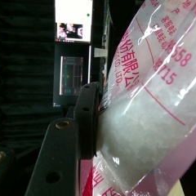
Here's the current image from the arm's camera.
(1) Say how far pixel (x=50, y=33) is from the bag at (x=164, y=101). In m, please. Format: JSON
Solution: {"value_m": 2.23}
(2) Depth to the bag at (x=164, y=101), please. In m, please. Format: JSON
Solution: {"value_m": 0.06}
(3) Pixel (x=16, y=26) is how far from pixel (x=75, y=178), in m? Format: JSON
Solution: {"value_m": 2.38}
(4) Depth reading at pixel (x=39, y=58), in m? Format: JSON
Solution: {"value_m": 2.13}
(5) Of pixel (x=7, y=119) and pixel (x=83, y=35), is the latter farther from the camera? Format: JSON
Solution: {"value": false}
